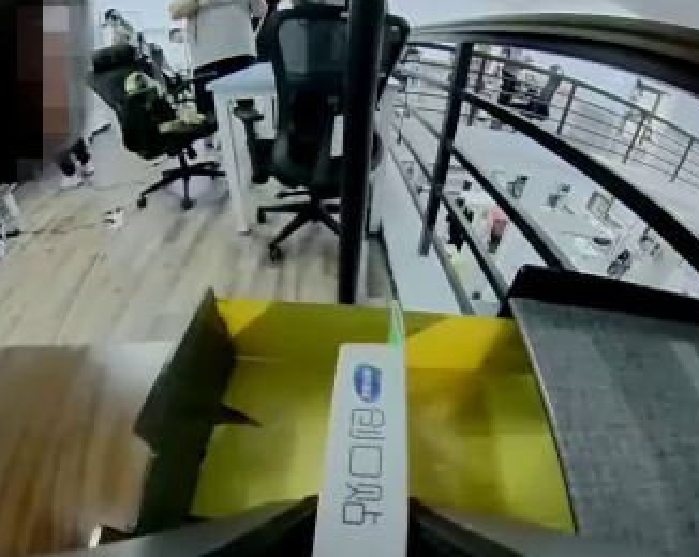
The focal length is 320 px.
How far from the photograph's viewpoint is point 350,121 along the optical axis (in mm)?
547

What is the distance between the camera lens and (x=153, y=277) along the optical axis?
1.494 m

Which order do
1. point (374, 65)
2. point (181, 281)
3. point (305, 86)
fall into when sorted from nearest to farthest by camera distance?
point (374, 65)
point (305, 86)
point (181, 281)

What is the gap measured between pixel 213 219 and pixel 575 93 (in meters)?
5.597

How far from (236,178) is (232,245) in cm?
34.9

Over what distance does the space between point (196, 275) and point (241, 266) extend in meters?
0.226

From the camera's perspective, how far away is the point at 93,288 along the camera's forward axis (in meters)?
1.408

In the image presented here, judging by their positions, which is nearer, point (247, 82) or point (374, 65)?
point (374, 65)

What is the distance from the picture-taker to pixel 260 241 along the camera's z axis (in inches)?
68.69

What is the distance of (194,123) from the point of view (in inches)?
71.23

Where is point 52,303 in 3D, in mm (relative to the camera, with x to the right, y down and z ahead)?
(-1478, 59, 1299)

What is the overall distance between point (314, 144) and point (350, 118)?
2.539ft

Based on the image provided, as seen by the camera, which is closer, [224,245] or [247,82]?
[247,82]

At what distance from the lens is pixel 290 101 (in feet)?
3.706

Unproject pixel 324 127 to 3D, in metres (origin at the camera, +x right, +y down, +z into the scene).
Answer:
(-0.092, -0.573, 1.206)

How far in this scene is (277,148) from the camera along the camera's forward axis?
1.252 meters

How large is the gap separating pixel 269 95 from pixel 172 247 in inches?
37.46

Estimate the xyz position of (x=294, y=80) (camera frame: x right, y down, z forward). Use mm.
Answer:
(-198, -733, 1134)

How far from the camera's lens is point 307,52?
44.89 inches

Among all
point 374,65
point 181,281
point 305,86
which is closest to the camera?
point 374,65

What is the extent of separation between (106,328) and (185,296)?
0.384m

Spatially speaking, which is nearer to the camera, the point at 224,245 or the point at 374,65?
the point at 374,65

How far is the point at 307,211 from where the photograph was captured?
64.67 inches
